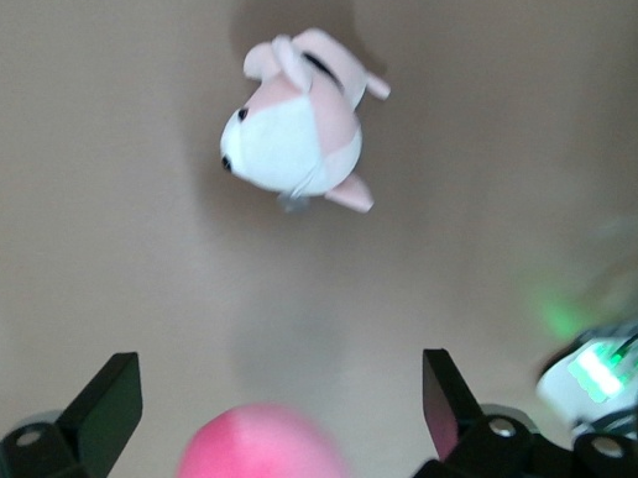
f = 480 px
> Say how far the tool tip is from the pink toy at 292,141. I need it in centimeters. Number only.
20.9
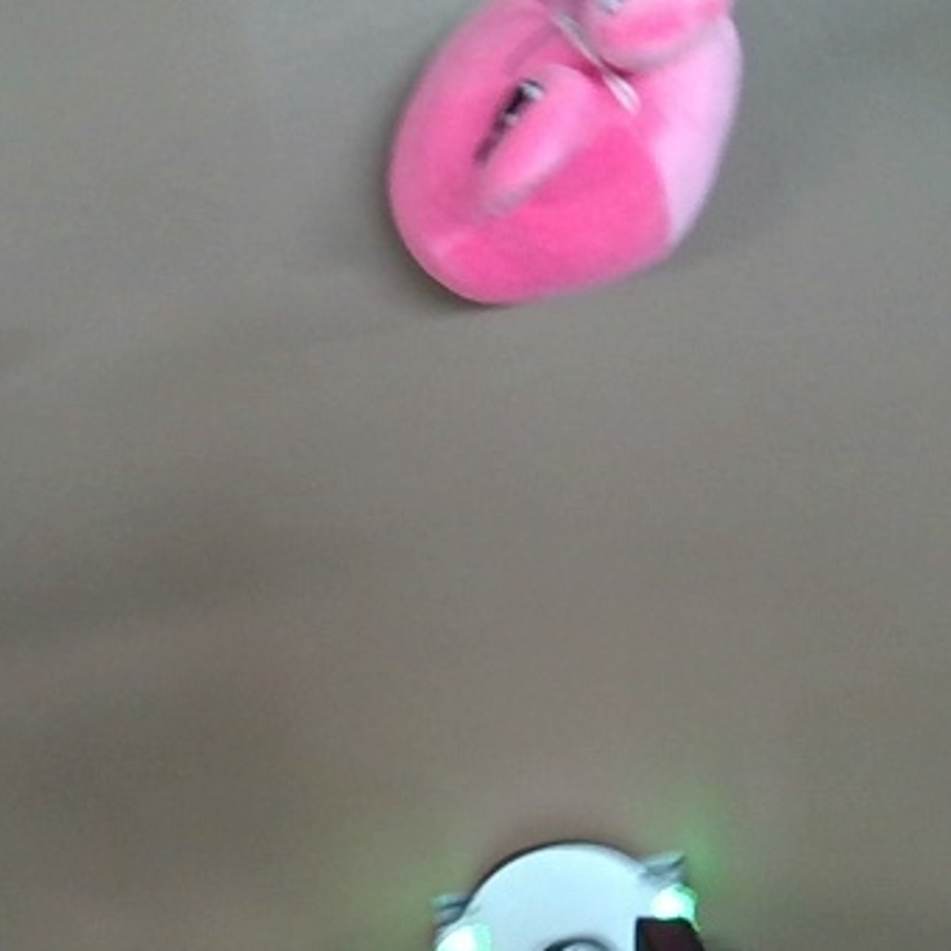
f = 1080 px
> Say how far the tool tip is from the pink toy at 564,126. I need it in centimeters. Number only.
41.3
